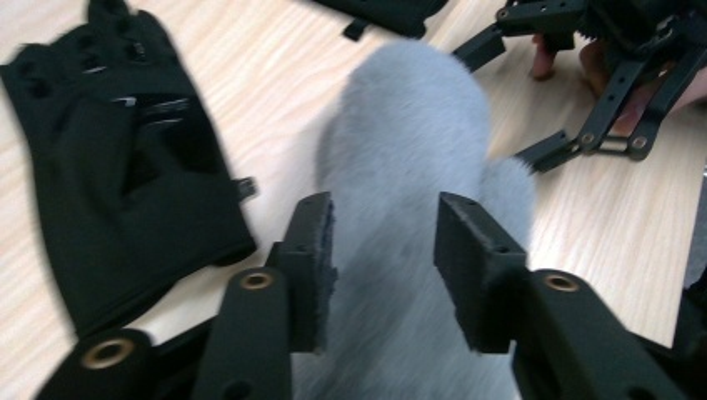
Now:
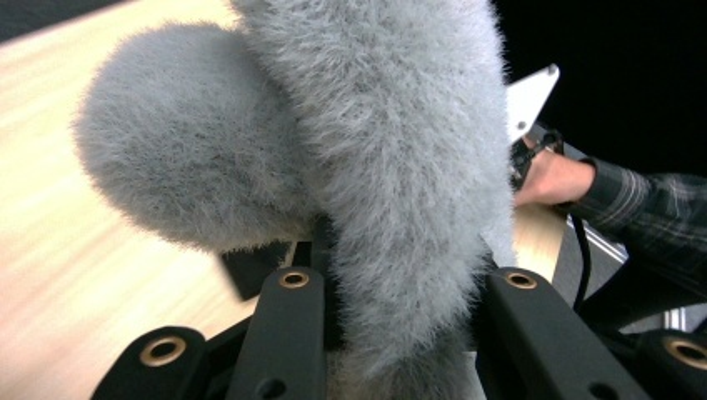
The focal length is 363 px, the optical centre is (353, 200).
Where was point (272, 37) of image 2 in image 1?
moved
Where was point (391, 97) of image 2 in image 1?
moved
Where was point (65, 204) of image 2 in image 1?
out of view
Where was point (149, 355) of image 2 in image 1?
on the gripper
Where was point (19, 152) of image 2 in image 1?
out of view
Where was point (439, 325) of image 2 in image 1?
moved
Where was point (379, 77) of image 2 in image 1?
moved
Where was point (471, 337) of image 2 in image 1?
moved
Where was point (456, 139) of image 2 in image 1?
moved
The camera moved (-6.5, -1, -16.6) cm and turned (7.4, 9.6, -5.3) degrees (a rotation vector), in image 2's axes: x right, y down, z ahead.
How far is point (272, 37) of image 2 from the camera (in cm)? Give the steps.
Match in image 1: it moved, so can't triangulate
Depth by eye ≈ 7.1 cm
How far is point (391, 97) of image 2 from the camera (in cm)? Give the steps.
Match in image 1: it moved, so can't triangulate
Depth by eye ≈ 7.0 cm
